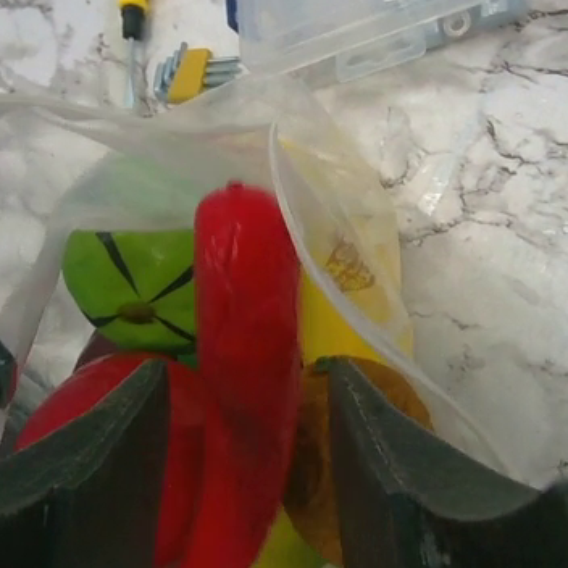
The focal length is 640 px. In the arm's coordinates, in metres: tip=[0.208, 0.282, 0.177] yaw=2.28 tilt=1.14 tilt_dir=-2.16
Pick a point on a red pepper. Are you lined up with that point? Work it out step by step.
Red pepper: pixel (247, 270)
Going straight down, the gripper lands at: (249, 374)
Offset right in the picture ~ 0.007 m
Offset up in the picture ~ 0.022 m
Picture right, in the arm's axes = (cos(yaw), sin(yaw)) = (cos(2.28), sin(2.28)) = (-0.651, 0.759)
Picture up, in the arm's axes = (-sin(yaw), cos(yaw)) = (-0.759, -0.651)
Move = offset right * picture right + offset up * picture up = 0.007 * (-0.651, 0.759) + 0.022 * (-0.759, -0.651) = (-0.021, -0.009) m
Target = tip + move = (0.208, 0.282) + (-0.021, -0.009) = (0.187, 0.273) m
Length of the move = sqrt((-0.021)**2 + (-0.009)**2) = 0.023 m
Lined up (within 0.02 m)? 0.023 >= 0.02, so no
